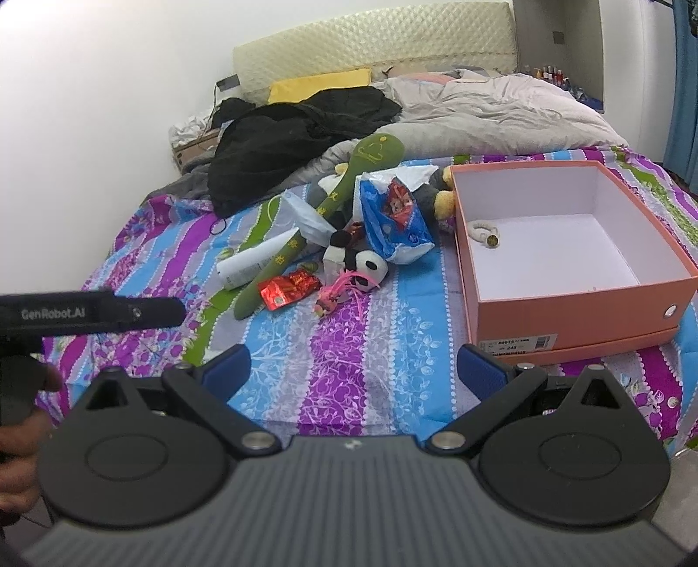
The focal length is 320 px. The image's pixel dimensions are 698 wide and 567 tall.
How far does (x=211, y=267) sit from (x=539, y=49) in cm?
226.4

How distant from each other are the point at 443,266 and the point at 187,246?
617 millimetres

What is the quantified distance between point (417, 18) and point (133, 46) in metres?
1.75

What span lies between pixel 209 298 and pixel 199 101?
1901 millimetres

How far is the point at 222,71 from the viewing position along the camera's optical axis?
182.1cm

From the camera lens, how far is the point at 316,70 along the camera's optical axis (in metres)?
1.76

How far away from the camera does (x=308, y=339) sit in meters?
0.45

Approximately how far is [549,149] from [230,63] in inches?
81.08

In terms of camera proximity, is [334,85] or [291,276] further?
[334,85]

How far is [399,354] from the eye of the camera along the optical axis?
1.312 ft

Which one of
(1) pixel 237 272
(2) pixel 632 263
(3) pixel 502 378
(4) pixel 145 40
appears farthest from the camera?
(4) pixel 145 40

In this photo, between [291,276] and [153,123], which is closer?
[291,276]

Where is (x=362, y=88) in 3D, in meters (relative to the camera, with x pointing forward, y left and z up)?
(1.076, -0.031, 0.668)

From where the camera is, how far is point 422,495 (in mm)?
42

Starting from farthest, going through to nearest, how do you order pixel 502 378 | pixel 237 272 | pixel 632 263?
1. pixel 237 272
2. pixel 632 263
3. pixel 502 378

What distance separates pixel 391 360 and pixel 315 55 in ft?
6.47

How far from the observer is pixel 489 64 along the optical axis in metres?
1.62

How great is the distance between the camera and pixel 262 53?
1705 millimetres

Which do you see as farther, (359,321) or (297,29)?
(297,29)

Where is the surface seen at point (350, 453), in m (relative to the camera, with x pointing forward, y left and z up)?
(0.053, 0.001, -0.034)

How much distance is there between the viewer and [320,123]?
83.1 cm

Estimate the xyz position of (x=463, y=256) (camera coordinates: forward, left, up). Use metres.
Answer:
(0.428, -0.150, 0.016)

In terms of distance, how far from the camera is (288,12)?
5.188 feet
